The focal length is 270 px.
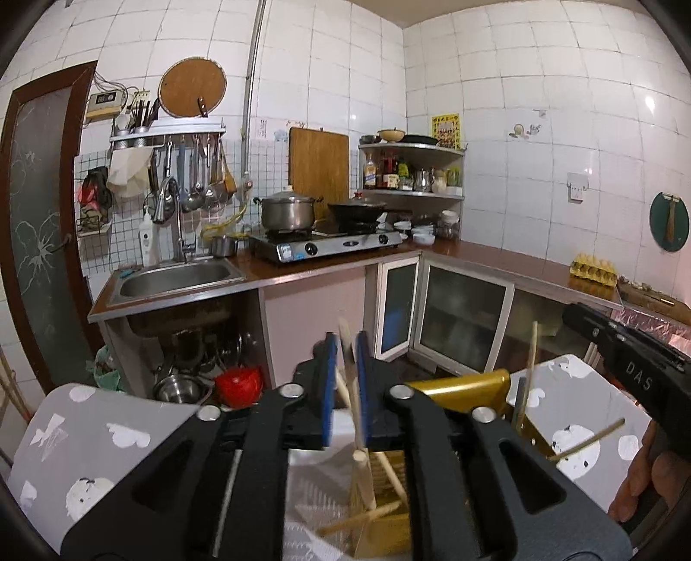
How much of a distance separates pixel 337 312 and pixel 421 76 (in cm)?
199.6

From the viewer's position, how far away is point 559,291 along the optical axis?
854mm

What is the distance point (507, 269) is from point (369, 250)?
2.213ft

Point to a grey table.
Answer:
[108, 432]

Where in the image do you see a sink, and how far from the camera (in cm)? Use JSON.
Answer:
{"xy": [177, 278], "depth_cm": 86.8}

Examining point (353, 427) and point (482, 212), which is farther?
point (482, 212)

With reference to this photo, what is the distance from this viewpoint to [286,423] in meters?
0.07

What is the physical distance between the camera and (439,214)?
1838 millimetres

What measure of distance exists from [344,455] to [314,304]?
0.87 metres

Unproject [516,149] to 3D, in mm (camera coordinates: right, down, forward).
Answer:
(1104, -807, 1327)

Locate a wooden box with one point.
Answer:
(380,531)

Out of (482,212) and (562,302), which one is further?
(482,212)

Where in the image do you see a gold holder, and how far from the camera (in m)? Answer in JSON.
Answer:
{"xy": [458, 384], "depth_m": 0.175}

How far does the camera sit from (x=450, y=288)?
1.34 meters

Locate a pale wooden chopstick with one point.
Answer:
(347,345)

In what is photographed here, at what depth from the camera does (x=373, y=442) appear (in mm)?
63

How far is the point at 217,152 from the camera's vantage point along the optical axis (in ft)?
3.67

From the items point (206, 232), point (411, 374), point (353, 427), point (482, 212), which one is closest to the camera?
point (353, 427)

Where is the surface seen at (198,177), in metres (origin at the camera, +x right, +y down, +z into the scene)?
(-0.715, -0.474, 1.092)

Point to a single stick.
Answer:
(530, 367)

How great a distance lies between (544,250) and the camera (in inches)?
52.32

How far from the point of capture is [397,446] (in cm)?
6.4

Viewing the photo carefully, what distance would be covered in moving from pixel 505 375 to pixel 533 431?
0.06 m
